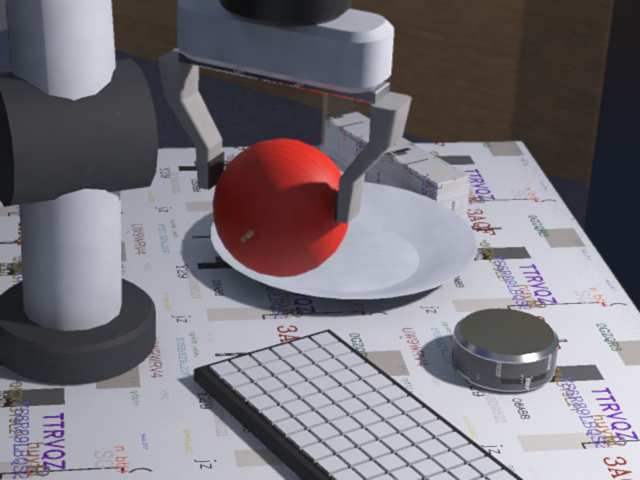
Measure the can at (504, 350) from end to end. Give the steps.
True size ≈ 8.3 cm
Edge pixels: (452, 344), (556, 356)
Size in the image = √((556 − 452)² + (356 − 344)²) = 105 px
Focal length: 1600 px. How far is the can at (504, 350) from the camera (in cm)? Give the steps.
Distance = focal length × true size / size in the image = 1600 × 8.3 / 105 = 126.5 cm
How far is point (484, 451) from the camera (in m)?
1.178
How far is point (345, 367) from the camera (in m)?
1.276
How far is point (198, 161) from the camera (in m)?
0.854
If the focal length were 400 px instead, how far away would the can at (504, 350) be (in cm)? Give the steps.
Distance = focal length × true size / size in the image = 400 × 8.3 / 105 = 31.6 cm
